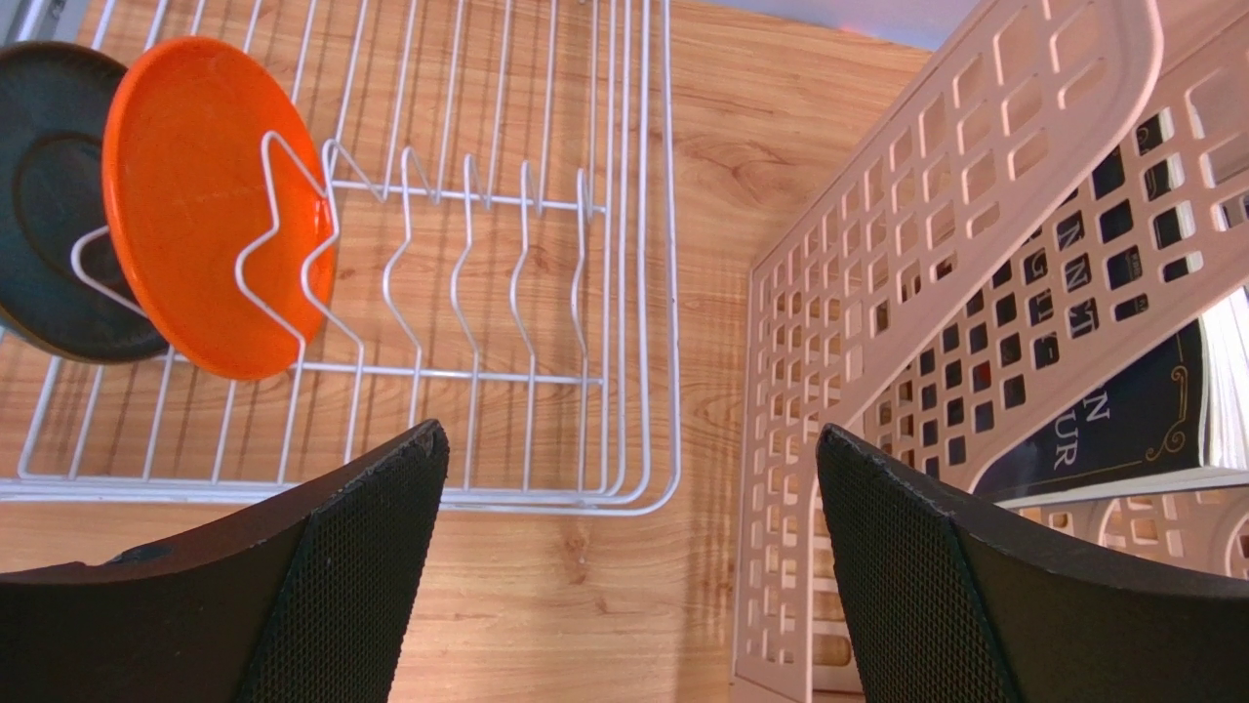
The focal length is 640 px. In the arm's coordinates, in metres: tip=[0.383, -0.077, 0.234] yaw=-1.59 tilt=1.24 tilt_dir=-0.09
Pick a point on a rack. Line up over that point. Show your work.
Rack: pixel (630, 293)
Spot straight below the gripper: (551, 529)
Offset right in the image ≈ 0.042 m
Offset up in the image ≈ 0.148 m
Image right, in the arm's axes = (cos(yaw), sin(yaw)) = (cos(-1.59), sin(-1.59)) = (-0.019, -1.000)
Image up, in the arm's axes = (-sin(yaw), cos(yaw)) = (1.000, -0.019)
Move = offset right × image right + offset up × image up = 0.042 × (-0.019, -1.000) + 0.148 × (1.000, -0.019) = (0.147, -0.045) m
Target = tip + move = (0.383, -0.077) + (0.147, -0.045) = (0.530, -0.122) m
Distance to move = √(0.147² + (-0.045)²) = 0.154 m
Already lined up (within 0.02 m)? 0.154 ≥ 0.02, so no
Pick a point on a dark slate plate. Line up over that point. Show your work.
Dark slate plate: pixel (52, 205)
Spot straight below the gripper: (551, 529)
Offset right in the image ≈ -0.225 m
Offset up in the image ≈ 0.118 m
Image right, in the arm's axes = (cos(yaw), sin(yaw)) = (cos(-1.59), sin(-1.59)) = (-0.019, -1.000)
Image up, in the arm's axes = (-sin(yaw), cos(yaw)) = (1.000, -0.019)
Move = offset right × image right + offset up × image up = -0.225 × (-0.019, -1.000) + 0.118 × (1.000, -0.019) = (0.122, 0.223) m
Target = tip + move = (0.383, -0.077) + (0.122, 0.223) = (0.505, 0.146) m
Distance to move = √(0.122² + 0.223²) = 0.254 m
Already lined up (within 0.02 m)? 0.254 ≥ 0.02, so no
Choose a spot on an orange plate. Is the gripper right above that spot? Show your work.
Orange plate: pixel (206, 205)
Spot straight below the gripper: (551, 529)
Offset right in the image ≈ -0.166 m
Offset up in the image ≈ 0.123 m
Image right, in the arm's axes = (cos(yaw), sin(yaw)) = (cos(-1.59), sin(-1.59)) = (-0.019, -1.000)
Image up, in the arm's axes = (-sin(yaw), cos(yaw)) = (1.000, -0.019)
Move = offset right × image right + offset up × image up = -0.166 × (-0.019, -1.000) + 0.123 × (1.000, -0.019) = (0.126, 0.164) m
Target = tip + move = (0.383, -0.077) + (0.126, 0.164) = (0.509, 0.087) m
Distance to move = √(0.126² + 0.164²) = 0.207 m
Lined up (within 0.02 m)? 0.207 ≥ 0.02, so no
